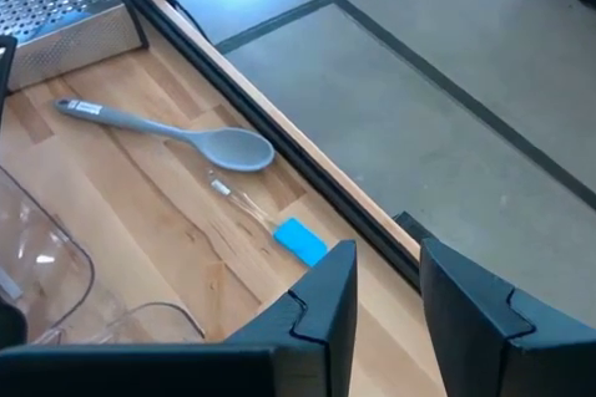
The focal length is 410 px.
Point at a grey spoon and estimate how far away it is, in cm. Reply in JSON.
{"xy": [236, 148], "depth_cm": 47.7}
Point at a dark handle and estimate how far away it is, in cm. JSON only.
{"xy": [0, 49], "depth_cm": 36.9}
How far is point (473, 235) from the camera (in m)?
1.434
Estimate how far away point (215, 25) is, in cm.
179.3
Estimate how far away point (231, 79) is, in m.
0.530
